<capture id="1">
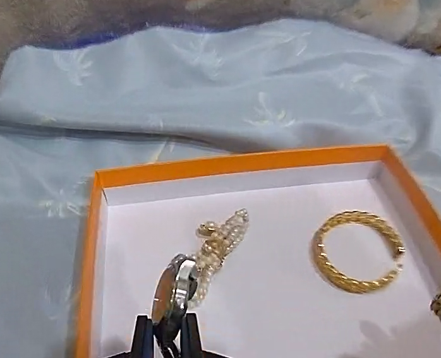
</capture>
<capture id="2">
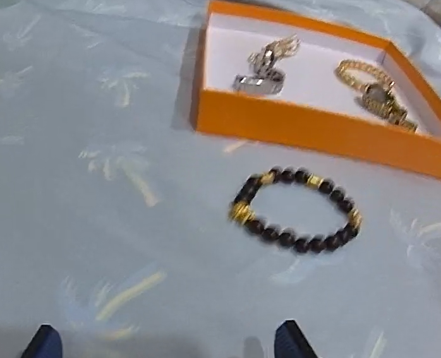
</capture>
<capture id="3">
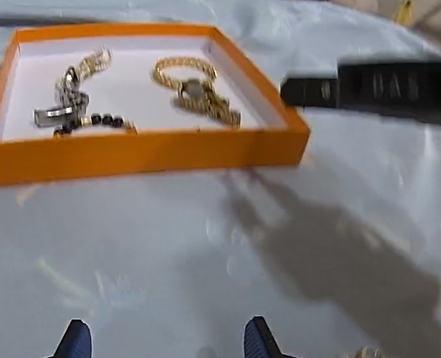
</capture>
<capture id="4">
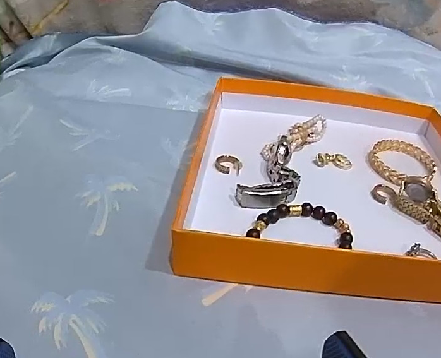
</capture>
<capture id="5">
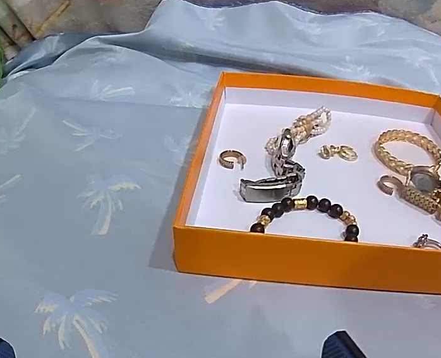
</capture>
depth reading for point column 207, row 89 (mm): 372
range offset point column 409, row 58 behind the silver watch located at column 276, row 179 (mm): 128
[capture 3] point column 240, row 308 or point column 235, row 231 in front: point column 240, row 308
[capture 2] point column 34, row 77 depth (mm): 263
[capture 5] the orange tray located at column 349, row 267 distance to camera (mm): 172
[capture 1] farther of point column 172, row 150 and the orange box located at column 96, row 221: point column 172, row 150
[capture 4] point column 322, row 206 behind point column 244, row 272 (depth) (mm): 63
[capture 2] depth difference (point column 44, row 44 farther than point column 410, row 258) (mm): 109
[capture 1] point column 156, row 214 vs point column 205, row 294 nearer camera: point column 205, row 294
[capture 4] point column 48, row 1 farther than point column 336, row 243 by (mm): 224
